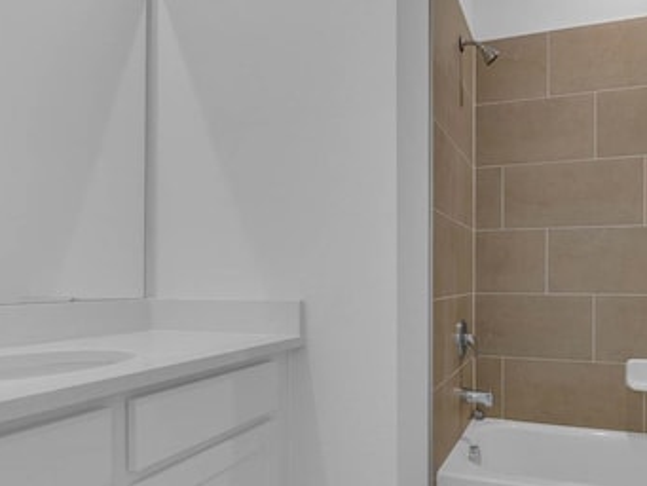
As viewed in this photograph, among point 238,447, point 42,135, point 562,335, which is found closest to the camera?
point 238,447

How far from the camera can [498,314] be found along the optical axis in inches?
93.3

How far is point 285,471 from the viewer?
1542mm

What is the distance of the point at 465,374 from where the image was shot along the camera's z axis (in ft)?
7.33

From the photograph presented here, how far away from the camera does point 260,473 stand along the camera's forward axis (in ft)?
4.68

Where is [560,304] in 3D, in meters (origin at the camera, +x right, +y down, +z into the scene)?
(1.02, 0.27, 2.24)

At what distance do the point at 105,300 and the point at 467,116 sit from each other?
155cm

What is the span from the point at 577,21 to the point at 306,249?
1.63m

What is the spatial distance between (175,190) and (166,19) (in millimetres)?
542

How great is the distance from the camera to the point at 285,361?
1.56 meters

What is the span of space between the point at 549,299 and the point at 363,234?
1194 mm

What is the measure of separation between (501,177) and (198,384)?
5.51 ft

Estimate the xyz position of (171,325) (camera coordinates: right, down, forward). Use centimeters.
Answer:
(-46, 26, 176)

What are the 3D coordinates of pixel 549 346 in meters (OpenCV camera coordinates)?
(0.98, 0.45, 2.26)

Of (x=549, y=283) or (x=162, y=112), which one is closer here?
(x=162, y=112)

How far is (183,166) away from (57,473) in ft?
3.45

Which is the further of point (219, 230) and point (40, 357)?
point (219, 230)

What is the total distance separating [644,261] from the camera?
2.11 m

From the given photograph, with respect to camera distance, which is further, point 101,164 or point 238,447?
point 101,164

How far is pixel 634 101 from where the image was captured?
84.1 inches

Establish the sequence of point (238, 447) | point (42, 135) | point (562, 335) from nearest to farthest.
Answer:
point (238, 447), point (42, 135), point (562, 335)

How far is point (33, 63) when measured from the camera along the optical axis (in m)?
1.58

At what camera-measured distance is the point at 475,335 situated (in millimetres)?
2406
